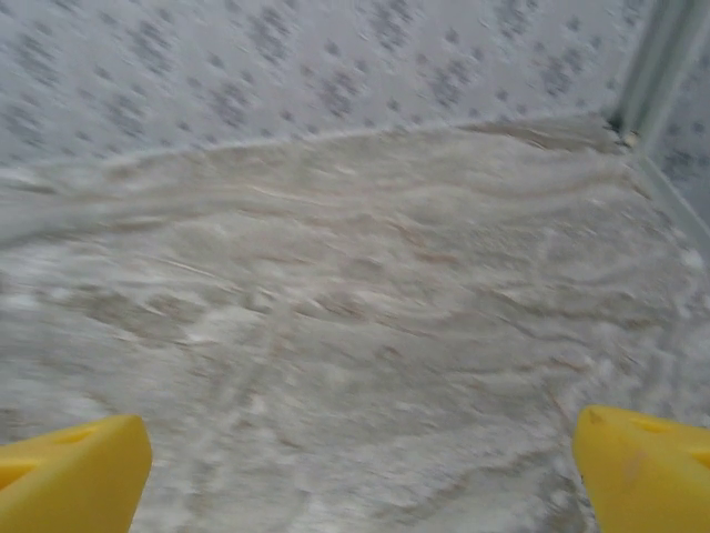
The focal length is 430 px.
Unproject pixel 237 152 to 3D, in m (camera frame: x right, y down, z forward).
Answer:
(-0.126, -0.120, 0.457)

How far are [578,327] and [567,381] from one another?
43 mm

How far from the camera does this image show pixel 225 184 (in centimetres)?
41.9

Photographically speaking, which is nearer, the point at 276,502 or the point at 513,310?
the point at 276,502

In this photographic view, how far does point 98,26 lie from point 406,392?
0.395 metres

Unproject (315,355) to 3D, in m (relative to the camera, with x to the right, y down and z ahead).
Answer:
(-0.027, 0.059, 0.284)

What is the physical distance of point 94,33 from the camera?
37.5cm

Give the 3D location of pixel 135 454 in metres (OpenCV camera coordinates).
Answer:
(-0.046, 0.039, 0.089)

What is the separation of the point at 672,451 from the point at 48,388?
33.9 cm

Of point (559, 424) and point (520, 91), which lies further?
point (520, 91)

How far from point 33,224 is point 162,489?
12.07 inches

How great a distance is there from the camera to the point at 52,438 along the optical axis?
0.263ft

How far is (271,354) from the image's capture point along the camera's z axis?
28.8 cm

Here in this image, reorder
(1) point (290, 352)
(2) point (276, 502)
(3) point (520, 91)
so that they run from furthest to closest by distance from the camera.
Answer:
(3) point (520, 91) → (1) point (290, 352) → (2) point (276, 502)

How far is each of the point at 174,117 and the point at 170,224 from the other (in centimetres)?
12.2

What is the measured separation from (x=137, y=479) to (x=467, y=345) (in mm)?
223

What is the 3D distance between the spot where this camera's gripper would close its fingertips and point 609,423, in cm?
4.9

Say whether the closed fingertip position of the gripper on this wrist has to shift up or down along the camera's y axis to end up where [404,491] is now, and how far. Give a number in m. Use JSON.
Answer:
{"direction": "down", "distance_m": 0.082}

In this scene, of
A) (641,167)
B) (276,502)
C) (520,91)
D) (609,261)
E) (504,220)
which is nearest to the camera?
(276,502)

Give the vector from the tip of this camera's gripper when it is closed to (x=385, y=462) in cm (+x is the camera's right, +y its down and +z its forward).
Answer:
(1.4, 7.2, 14.2)

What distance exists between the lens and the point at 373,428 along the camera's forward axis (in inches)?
9.80

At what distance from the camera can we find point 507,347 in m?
0.276

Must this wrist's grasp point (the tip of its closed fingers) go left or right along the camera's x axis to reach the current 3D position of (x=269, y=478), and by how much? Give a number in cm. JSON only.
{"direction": "left", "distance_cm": 4.9}

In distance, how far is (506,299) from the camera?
0.302 metres

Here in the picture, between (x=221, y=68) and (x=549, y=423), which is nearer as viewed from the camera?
(x=549, y=423)

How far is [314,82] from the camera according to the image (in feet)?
1.356

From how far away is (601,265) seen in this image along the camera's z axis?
31.4cm
